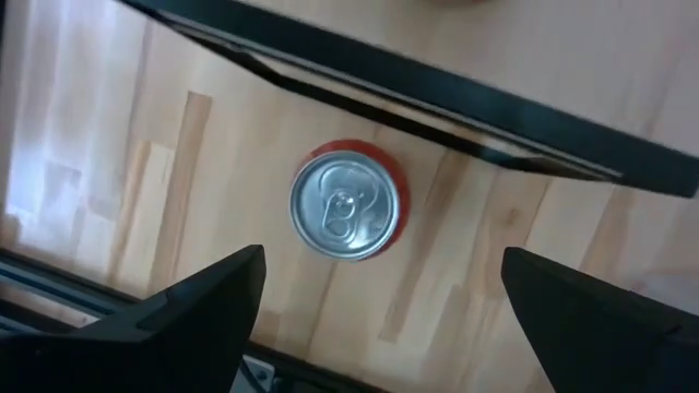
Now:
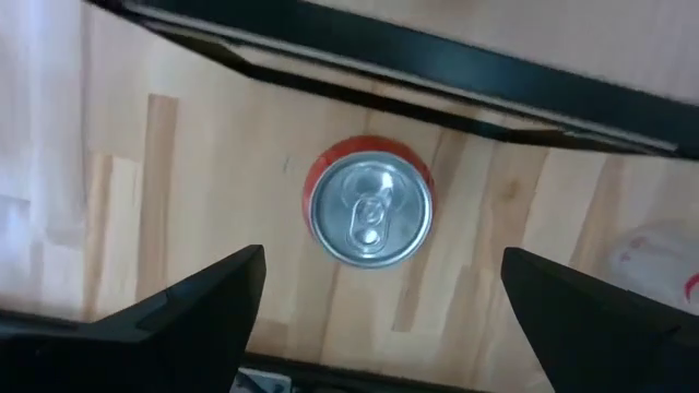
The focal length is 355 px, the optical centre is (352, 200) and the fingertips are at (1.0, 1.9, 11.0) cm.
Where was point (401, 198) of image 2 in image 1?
[372, 197]
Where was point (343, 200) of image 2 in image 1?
[320, 192]
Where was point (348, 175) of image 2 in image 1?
[328, 170]
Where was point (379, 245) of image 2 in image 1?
[348, 237]
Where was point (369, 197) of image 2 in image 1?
[342, 192]
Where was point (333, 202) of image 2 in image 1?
[312, 193]
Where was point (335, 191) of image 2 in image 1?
[315, 184]
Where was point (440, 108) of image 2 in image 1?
[447, 130]
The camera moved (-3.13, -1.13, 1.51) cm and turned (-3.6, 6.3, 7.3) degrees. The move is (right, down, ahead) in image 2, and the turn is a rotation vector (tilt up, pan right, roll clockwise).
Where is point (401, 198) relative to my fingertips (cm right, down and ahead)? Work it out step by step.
Same point in image 1: (372, 197)
Lens distortion: small
Corrected for the turn = (372, 197) rotated by (3.6, -6.3, -7.3) degrees = (331, 175)
Parallax in x = 331 - 401 = -70 px
Pixels from centre = 331 - 352 = -21 px
Depth = (focal length * move right - pixels from centre * move ahead) / parallax = (355 * (-3.13) - (-21) * 1.51) / (-70) = (-1111.15 - (-31.71)) / (-70) = -1079.44 / (-70) = 15.4 cm
Right of the camera = (x - centre x) * depth / focal length = (401 - 352) * 15.4 / 355 = 2.1 cm
Down from the camera = (y - centre y) * depth / focal length = (198 - 200) * 15.4 / 355 = -0.1 cm
Offset = (right, down, depth) - fingertips = (2.1, -0.1, 15.4) - (1.0, 1.9, 11.0) = (1.1, -2.0, 4.4) cm
Would the fingertips close on that exact spot? no
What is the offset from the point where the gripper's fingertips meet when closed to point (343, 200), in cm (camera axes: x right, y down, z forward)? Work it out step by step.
Same point in image 1: (320, 192)
Lens distortion: small
Corrected for the turn = (320, 192) rotated by (3.6, -6.3, -7.3) degrees = (278, 176)
Parallax in x = 278 - 343 = -65 px
Pixels from centre = 278 - 352 = -74 px
Depth = (focal length * move right - pixels from centre * move ahead) / parallax = (355 * (-3.13) - (-74) * 1.51) / (-65) = (-1111.15 - (-111.74)) / (-65) = -999.41 / (-65) = 15.4 cm
Right of the camera = (x - centre x) * depth / focal length = (343 - 352) * 15.4 / 355 = -0.4 cm
Down from the camera = (y - centre y) * depth / focal length = (200 - 200) * 15.4 / 355 = 0.0 cm
Offset = (right, down, depth) - fingertips = (-0.4, 0.0, 15.4) - (1.0, 1.9, 11.0) = (-1.4, -1.9, 4.4) cm
Would the fingertips close on that exact spot? no
